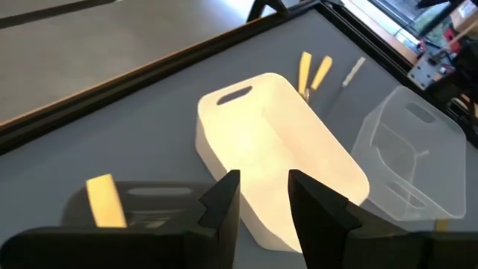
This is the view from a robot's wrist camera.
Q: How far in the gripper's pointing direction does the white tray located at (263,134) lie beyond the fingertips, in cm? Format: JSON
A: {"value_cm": 25.1}
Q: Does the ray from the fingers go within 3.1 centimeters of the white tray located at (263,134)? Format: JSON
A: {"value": false}
